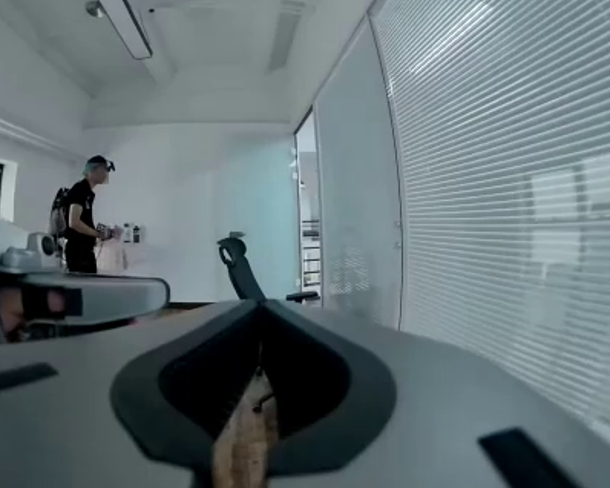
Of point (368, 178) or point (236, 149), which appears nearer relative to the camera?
point (368, 178)

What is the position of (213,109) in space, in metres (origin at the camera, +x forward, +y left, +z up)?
(2.682, 1.259, 1.851)

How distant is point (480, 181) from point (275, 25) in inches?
108.34

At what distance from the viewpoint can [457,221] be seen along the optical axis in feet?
2.58

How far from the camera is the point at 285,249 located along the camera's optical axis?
10.199ft

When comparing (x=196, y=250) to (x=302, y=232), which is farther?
(x=302, y=232)

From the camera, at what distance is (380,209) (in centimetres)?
125.3

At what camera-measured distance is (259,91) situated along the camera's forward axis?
9.251 feet

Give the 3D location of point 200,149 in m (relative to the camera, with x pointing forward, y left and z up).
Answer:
(2.693, 1.403, 1.233)

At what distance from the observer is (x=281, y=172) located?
299.7 cm

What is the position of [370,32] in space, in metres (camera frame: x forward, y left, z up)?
(0.985, -0.435, 1.182)

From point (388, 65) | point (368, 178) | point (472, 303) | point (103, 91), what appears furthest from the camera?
point (103, 91)

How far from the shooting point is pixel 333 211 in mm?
1900

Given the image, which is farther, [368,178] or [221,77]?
[221,77]

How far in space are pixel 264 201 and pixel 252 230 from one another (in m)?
0.42

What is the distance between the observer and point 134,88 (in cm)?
231.7

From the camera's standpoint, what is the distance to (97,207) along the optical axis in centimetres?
239.0

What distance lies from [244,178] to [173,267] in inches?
59.61

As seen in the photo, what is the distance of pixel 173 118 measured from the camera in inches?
100.32

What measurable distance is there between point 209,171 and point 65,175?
215.7 cm

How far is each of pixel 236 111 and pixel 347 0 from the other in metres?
2.19

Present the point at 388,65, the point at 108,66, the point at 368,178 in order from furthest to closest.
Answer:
the point at 108,66 → the point at 368,178 → the point at 388,65

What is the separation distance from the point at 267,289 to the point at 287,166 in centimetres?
168.5
